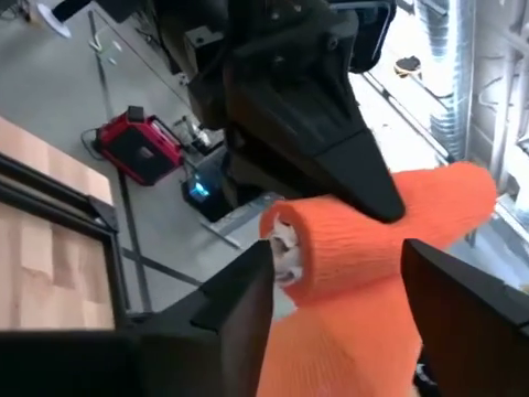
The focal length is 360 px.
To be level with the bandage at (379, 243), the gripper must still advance 0.6 in.
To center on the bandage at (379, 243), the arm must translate right.
